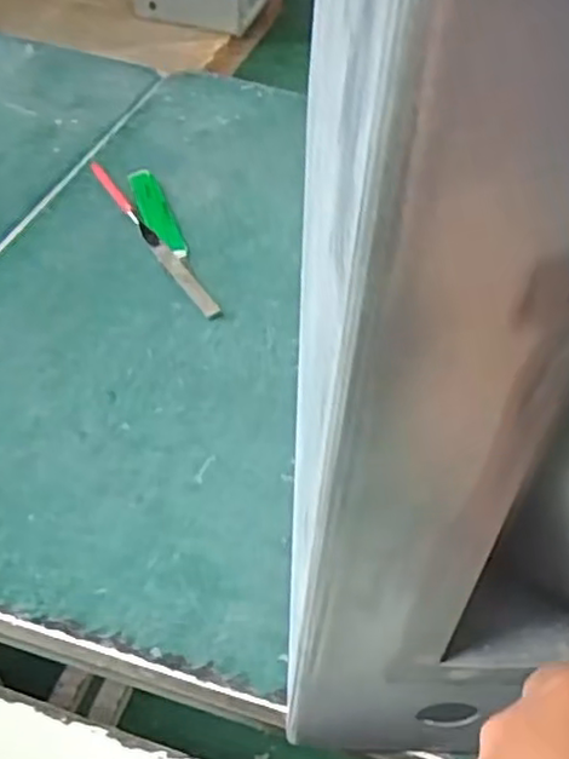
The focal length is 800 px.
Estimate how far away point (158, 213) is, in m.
0.534
